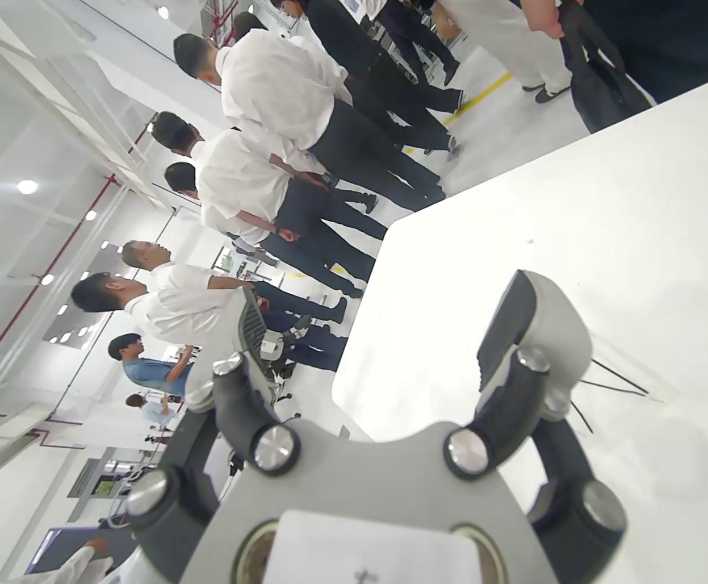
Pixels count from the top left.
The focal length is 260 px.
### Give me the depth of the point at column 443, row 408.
42.5 centimetres.

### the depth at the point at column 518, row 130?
143.8 centimetres.

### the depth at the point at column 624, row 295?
26.6 centimetres.

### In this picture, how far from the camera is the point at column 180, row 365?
274.8 centimetres.

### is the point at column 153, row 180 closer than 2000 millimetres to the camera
No.

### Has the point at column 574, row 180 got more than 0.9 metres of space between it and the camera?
No.

